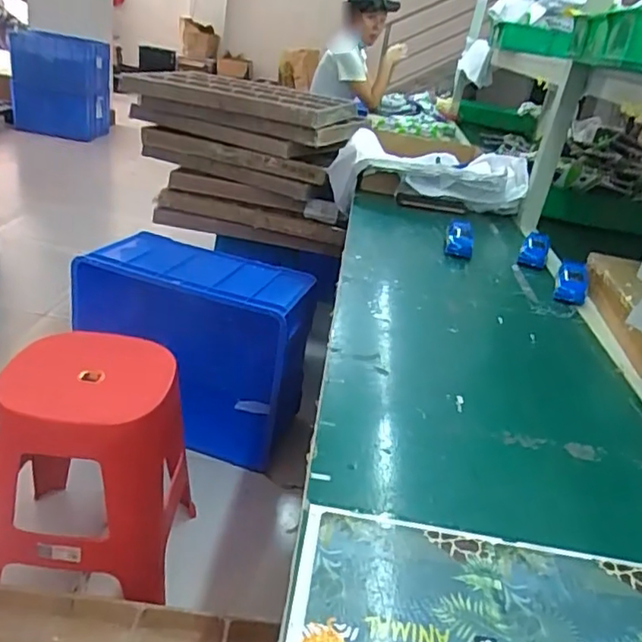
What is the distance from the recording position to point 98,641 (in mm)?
971

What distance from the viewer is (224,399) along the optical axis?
6.575 ft

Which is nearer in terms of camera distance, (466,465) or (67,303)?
(466,465)

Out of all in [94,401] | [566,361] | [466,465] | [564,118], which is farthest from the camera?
[564,118]

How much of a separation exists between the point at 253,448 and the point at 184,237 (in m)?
0.736

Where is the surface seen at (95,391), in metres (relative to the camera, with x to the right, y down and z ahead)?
(-0.414, 0.129, 1.090)

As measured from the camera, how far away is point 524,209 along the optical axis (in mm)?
1386

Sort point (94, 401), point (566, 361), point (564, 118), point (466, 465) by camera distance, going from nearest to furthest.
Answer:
point (466, 465)
point (566, 361)
point (94, 401)
point (564, 118)

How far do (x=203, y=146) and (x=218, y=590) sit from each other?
4.401 ft

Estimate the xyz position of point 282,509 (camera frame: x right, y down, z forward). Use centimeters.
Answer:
(-10.1, 49.7, 156.4)

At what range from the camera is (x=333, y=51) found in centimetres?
232.7

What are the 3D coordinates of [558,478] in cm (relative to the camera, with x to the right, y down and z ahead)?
(23.3, 15.4, 58.0)

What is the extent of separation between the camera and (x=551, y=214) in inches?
58.60

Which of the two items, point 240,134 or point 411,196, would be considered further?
point 240,134

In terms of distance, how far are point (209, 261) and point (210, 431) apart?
62.7 cm

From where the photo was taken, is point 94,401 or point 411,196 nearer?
point 94,401

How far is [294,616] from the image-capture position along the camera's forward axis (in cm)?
41.2

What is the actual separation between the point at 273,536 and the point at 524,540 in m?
1.127

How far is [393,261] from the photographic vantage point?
1.059 m

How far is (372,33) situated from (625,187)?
1.448 m

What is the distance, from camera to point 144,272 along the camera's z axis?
5.211 ft

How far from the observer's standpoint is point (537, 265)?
1.135 m

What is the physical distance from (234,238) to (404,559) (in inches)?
63.30
